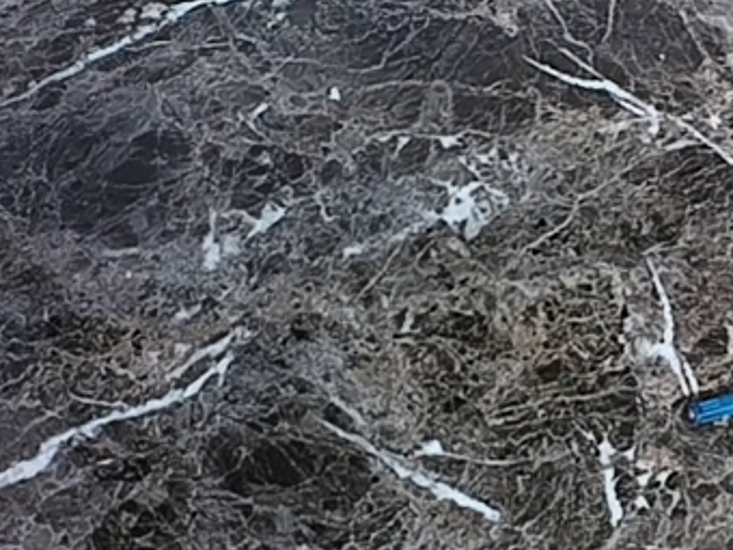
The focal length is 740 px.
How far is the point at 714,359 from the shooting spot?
332 millimetres

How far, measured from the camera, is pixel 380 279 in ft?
1.077

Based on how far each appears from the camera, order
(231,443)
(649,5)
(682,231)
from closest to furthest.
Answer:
(231,443), (682,231), (649,5)

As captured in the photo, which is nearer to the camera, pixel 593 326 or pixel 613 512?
pixel 613 512

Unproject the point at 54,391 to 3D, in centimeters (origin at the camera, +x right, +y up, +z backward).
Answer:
(-13.5, -5.1, -30.0)

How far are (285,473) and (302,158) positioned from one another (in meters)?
0.143

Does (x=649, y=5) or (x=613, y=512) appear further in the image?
(x=649, y=5)

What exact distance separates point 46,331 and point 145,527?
9.4 centimetres

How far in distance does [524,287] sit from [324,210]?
98 millimetres

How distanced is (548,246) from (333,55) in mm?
143

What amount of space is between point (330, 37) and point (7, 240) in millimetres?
188

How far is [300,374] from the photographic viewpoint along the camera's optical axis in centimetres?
31.3

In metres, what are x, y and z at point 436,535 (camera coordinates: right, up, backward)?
(0.027, -0.110, -0.297)

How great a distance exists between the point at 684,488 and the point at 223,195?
251 mm

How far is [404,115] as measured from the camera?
1.164 feet

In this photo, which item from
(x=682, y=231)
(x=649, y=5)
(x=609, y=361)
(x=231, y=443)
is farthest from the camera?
(x=649, y=5)

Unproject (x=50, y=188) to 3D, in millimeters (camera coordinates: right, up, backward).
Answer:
(-149, 38, -326)

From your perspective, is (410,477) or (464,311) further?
(464,311)

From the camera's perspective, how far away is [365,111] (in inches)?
13.89

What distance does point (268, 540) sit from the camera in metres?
0.291

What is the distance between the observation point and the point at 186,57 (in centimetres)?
35.3

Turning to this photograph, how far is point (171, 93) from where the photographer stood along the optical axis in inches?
13.63

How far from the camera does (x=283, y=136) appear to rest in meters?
0.345
